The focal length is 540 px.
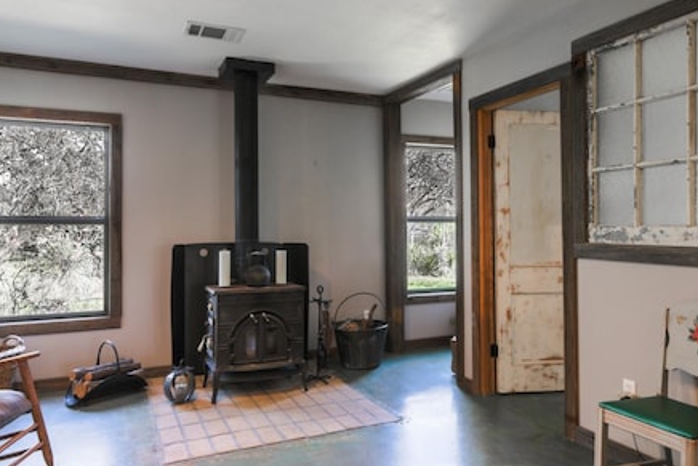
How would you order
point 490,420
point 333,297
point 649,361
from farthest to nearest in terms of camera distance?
point 333,297, point 490,420, point 649,361

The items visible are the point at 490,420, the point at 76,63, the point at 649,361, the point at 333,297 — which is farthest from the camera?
the point at 333,297

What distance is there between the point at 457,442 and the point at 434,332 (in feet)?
7.67

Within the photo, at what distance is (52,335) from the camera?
407cm

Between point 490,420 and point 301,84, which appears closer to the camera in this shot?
point 490,420

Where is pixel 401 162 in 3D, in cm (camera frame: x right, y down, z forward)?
(50, -68, 514)

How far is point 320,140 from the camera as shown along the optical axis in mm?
4940

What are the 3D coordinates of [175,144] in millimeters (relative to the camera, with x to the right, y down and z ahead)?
(-1419, -723, 4426)

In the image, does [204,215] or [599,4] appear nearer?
[599,4]

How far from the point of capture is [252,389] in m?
4.00

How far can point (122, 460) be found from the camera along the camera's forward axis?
282 centimetres

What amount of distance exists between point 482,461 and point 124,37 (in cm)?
339

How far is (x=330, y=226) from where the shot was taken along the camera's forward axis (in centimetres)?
497

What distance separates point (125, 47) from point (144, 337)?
7.23 feet

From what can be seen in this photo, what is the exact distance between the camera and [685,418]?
6.74ft

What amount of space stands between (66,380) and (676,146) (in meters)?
4.26

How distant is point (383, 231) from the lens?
517cm

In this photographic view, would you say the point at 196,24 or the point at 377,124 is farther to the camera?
the point at 377,124

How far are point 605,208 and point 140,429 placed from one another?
2935 mm

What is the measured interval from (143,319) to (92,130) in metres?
1.55

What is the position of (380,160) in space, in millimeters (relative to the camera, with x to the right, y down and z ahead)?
(306, -697, 5169)

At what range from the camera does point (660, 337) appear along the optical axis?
2.49m

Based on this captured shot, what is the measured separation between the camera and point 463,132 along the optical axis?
157 inches
